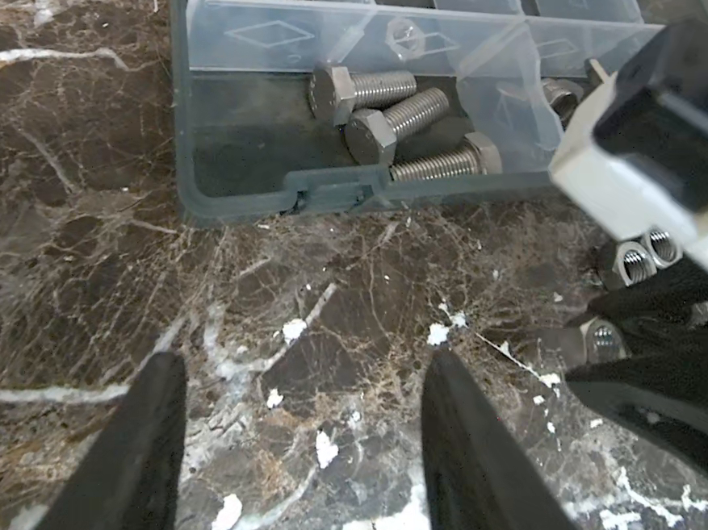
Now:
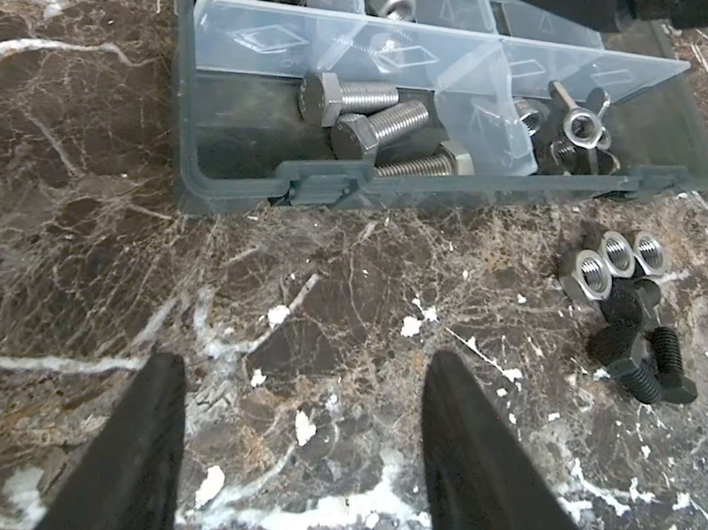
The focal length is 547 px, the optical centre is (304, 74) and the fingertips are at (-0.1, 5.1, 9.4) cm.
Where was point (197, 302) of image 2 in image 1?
[207, 320]
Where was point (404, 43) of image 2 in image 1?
[421, 29]
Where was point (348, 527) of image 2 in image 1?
out of view
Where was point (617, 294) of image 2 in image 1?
[663, 287]
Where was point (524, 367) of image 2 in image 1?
[562, 371]
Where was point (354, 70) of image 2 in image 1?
[368, 60]
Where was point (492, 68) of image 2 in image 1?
[518, 51]
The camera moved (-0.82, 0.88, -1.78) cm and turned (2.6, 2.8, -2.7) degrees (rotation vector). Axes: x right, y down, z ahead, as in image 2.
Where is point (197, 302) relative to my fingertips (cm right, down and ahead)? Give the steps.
In image 1: (207, 320)
Lens distortion: small
With the camera's turn undone = (207, 320) rotated by (-2.6, -2.8, 2.7) degrees = (164, 348)
Disparity in y = 348 − 302 = 46 px
Pixels from centre = 348 − 74 = 274 px
Depth = (focal length × move down − pixels from centre × move ahead) / disparity = (547 × 0.88 − 274 × (-1.78)) / 46 = (481.36 − (-487.72)) / 46 = 969.08 / 46 = 21.1 cm
Right of the camera ≈ -4.1 cm
Down from the camera ≈ 8.2 cm
Offset = (right, down, depth) − fingertips = (-4.1, 8.2, 21.1) − (-0.1, 5.1, 9.4) = (-4.0, 3.1, 11.7) cm
Is that point where the fingertips would close? no
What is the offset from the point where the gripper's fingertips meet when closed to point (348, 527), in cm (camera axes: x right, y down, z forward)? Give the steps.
In image 1: out of view, so can't triangulate
Depth by eye ≈ 20.3 cm
Right of the camera ≈ 1.7 cm
Down from the camera ≈ 15.8 cm
Offset = (right, down, depth) − fingertips = (1.7, 15.8, 20.3) − (-0.1, 5.1, 9.4) = (1.8, 10.7, 10.9) cm
Is that point where the fingertips would close? no
